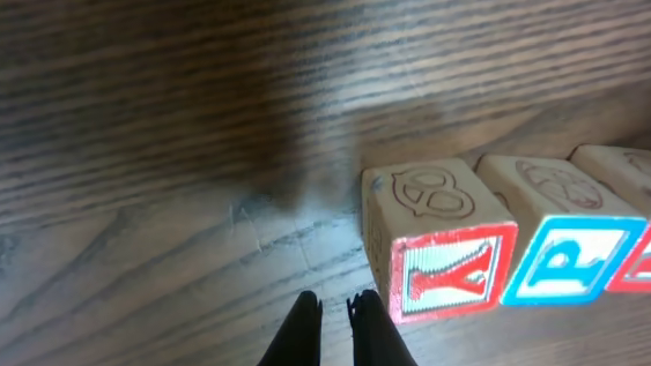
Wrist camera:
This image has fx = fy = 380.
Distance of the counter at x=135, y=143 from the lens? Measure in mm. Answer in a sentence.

The counter at x=135, y=143 sits 94 millimeters from the camera.

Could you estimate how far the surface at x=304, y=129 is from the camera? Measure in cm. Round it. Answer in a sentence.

The z-distance from the camera to the surface at x=304, y=129 is 10 centimeters.

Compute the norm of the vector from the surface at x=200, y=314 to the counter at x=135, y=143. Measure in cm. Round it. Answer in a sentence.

The actual distance between the surface at x=200, y=314 and the counter at x=135, y=143 is close to 7 centimeters.

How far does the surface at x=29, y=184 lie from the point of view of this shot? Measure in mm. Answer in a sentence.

The surface at x=29, y=184 lies at roughly 96 millimeters from the camera.

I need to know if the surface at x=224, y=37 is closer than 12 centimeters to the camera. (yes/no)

Yes

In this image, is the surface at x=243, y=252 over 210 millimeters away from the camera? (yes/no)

No

